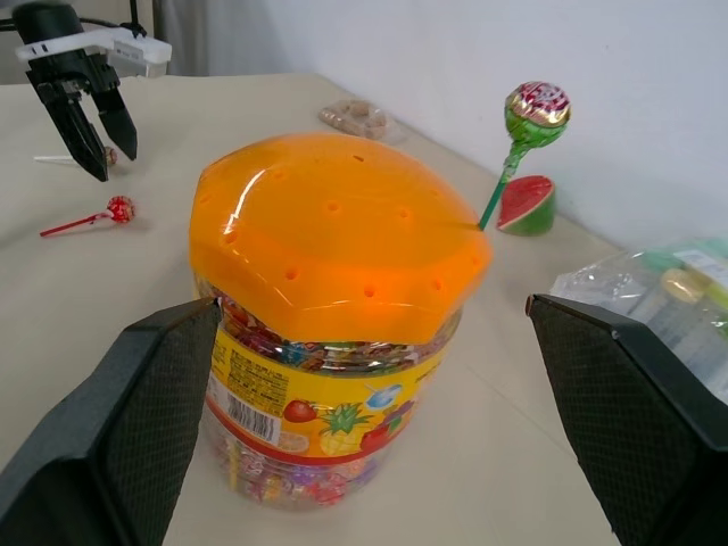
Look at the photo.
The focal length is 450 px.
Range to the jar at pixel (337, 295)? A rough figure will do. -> I'd say 0.16 m.
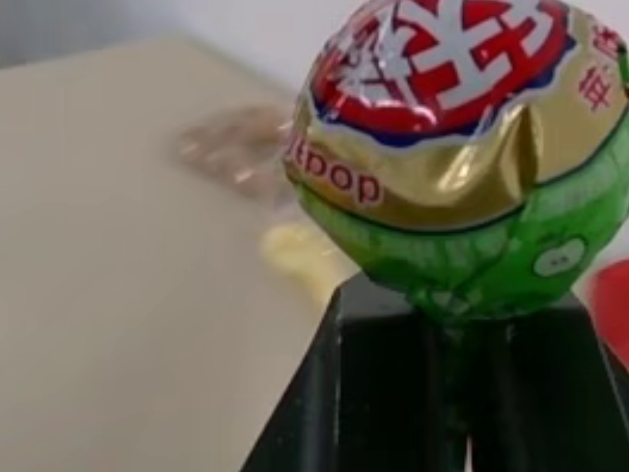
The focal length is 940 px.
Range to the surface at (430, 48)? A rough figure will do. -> I'd say 0.07 m.
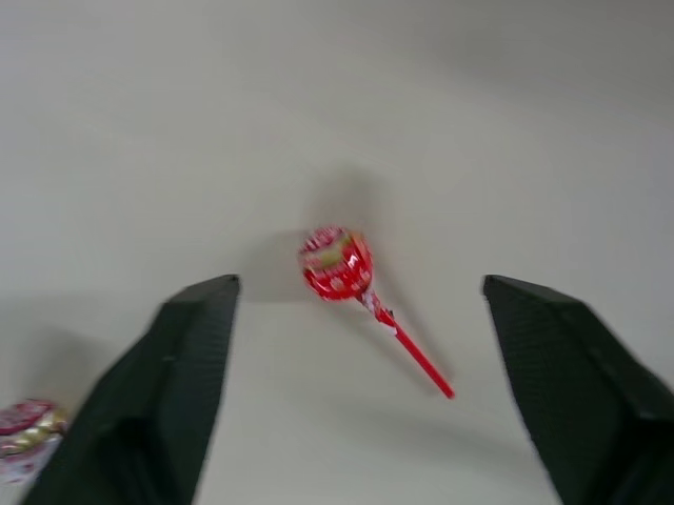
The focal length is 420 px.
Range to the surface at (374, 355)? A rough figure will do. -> I'd say 0.17 m.
